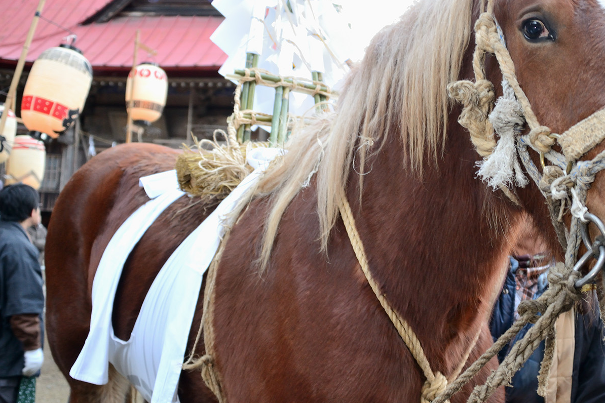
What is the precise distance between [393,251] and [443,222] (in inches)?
6.2

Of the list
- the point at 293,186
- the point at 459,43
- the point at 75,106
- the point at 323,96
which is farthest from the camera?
the point at 75,106

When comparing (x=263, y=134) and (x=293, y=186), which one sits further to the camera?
(x=263, y=134)

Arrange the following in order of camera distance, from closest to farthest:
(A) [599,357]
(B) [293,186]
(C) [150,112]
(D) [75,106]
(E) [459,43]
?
(E) [459,43], (B) [293,186], (A) [599,357], (D) [75,106], (C) [150,112]

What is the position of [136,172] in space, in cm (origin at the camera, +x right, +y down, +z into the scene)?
(-88, -15, 314)

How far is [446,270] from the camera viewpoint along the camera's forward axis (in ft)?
5.00

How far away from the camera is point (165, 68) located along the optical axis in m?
10.9

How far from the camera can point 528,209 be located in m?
1.36

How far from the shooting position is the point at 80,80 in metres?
7.38

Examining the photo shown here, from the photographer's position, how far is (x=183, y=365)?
2003 mm

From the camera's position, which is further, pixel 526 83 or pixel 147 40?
pixel 147 40

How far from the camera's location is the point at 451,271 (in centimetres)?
152

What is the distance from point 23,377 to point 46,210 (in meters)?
8.74

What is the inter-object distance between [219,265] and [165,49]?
10479mm

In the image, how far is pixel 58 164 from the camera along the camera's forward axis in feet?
40.3

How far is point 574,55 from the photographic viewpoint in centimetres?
116

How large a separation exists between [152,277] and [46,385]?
16.1 ft

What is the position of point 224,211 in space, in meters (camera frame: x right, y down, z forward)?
(-0.28, 0.04, 2.17)

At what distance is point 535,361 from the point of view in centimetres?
234

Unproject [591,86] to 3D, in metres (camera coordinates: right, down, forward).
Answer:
(0.57, -0.23, 1.13)

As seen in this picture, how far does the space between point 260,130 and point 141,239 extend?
717cm

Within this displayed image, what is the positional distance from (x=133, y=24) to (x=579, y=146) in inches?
528

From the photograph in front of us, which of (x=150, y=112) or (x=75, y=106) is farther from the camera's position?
(x=150, y=112)
